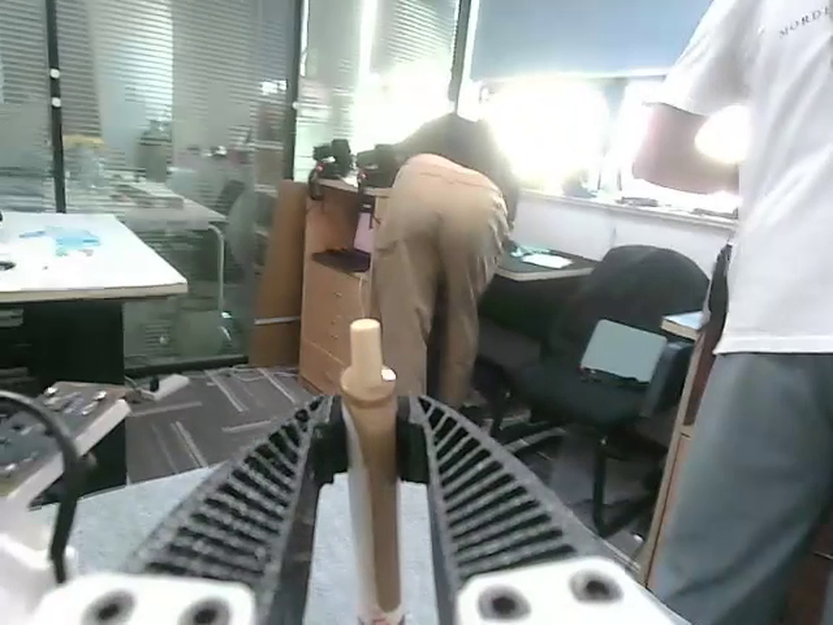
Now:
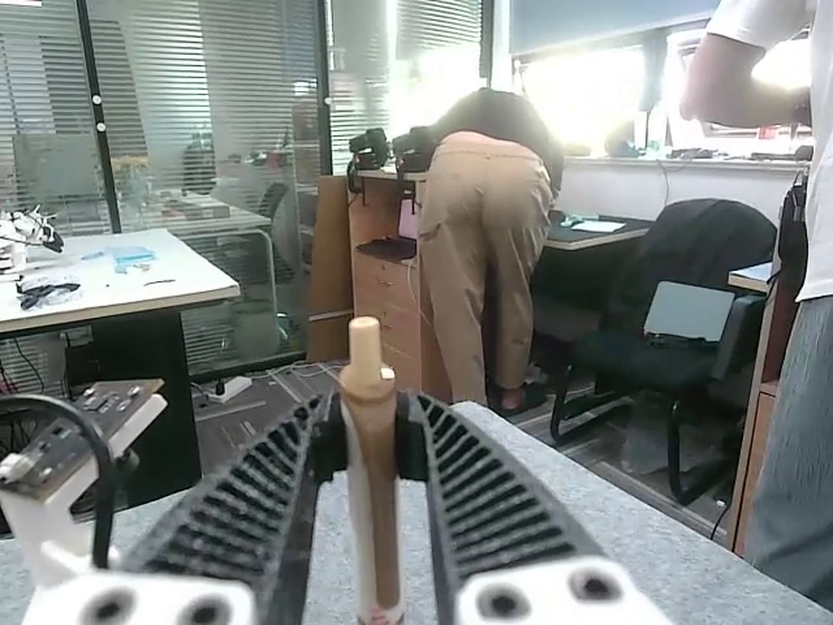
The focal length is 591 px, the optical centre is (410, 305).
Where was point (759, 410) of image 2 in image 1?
[679, 451]
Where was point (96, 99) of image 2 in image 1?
[55, 73]
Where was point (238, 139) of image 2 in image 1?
[199, 132]
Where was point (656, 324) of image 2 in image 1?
[593, 361]
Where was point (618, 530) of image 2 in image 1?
hidden
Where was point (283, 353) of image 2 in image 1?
[223, 354]
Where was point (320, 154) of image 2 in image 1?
[283, 157]
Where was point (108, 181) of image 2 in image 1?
[57, 158]
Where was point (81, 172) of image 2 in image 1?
[27, 145]
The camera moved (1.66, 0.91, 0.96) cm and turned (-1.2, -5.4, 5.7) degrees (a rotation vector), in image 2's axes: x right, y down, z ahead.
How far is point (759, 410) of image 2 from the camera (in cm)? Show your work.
Same point in image 1: (679, 451)
Lens distortion: small
Corrected for the turn = (679, 451) rotated by (1.2, 5.4, -5.7) degrees = (761, 413)
Disparity in y = 413 - 410 = 3 px, too small to triangulate
Depth ≈ 112.6 cm
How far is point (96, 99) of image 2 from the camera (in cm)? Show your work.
Same point in image 1: (55, 73)
Lens distortion: small
Corrected for the turn = (55, 73) rotated by (1.2, 5.4, -5.7) degrees = (104, 103)
Disparity in x = 104 - 96 = 8 px, too small to triangulate
Depth ≈ 192.3 cm
